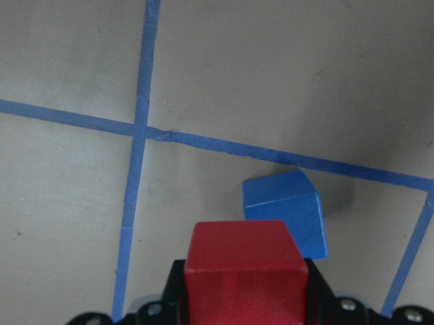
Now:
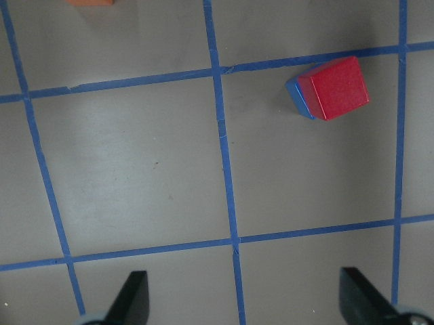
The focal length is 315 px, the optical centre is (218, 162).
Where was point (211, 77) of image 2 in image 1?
[130, 137]
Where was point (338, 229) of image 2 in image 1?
out of view
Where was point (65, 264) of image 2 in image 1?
out of view
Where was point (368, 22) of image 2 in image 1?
[399, 132]
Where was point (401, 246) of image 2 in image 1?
out of view
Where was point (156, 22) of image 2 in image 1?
[61, 25]
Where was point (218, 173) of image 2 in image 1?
[108, 275]
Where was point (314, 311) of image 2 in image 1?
out of view
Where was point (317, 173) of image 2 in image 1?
hidden
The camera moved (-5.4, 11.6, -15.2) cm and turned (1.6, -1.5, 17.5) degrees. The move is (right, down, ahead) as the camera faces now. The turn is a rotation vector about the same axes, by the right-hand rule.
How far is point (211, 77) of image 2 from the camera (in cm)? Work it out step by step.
Same point in image 1: (130, 137)
Lens distortion: small
Corrected for the turn = (130, 137) rotated by (-1.6, 1.5, -17.5) degrees = (137, 172)
Parallax in y = 172 - 77 = 95 px
Pixels from centre = 172 - 162 = 10 px
Depth = (focal length * move down - pixels from centre * move ahead) / parallax = (315 * 11.6 - 10 * (-15.2)) / 95 = (3654 - (-152)) / 95 = 3806 / 95 = 40.1 cm
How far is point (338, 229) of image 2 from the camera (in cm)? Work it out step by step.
Same point in image 1: out of view, so can't triangulate
Estimated depth ~ 45.4 cm
